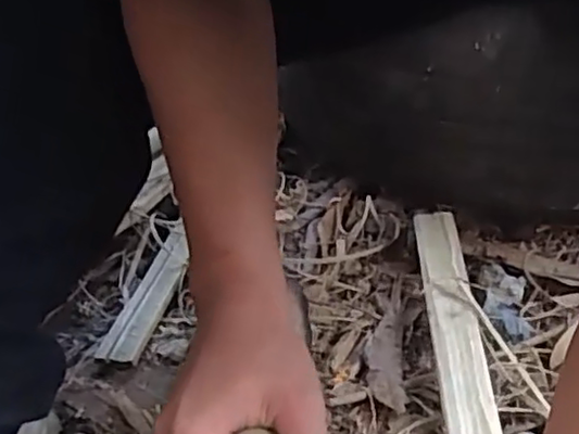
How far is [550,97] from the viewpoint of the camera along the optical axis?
1.680 feet

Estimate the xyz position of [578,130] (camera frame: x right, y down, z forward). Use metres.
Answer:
(0.214, -0.064, 0.514)

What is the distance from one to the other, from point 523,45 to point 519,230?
0.169m

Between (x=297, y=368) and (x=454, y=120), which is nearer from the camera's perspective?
(x=297, y=368)

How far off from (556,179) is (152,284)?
1.133ft

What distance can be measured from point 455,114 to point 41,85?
1.003 feet

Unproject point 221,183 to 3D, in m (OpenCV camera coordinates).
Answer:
(-0.038, -0.018, 0.391)

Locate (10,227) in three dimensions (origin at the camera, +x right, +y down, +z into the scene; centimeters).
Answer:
(-17.8, 0.7, 45.5)

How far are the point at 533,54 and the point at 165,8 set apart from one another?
275 millimetres

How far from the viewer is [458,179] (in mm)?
592

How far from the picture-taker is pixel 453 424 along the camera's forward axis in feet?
1.397

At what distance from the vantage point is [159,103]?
40.4cm

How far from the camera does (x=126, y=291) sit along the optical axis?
2.002 ft

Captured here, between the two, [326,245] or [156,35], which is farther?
[326,245]

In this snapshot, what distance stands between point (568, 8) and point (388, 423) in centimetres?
31.5

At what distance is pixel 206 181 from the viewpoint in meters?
0.391

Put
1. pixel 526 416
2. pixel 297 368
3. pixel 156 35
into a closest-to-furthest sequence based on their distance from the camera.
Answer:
pixel 297 368 → pixel 156 35 → pixel 526 416

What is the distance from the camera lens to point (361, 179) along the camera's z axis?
691 mm

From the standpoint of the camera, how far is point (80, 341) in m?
0.580

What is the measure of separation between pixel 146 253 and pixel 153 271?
32 millimetres

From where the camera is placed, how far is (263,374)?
13.91 inches

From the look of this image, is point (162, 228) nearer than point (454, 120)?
No

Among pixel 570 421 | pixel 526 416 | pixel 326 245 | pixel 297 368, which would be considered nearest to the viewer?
pixel 570 421
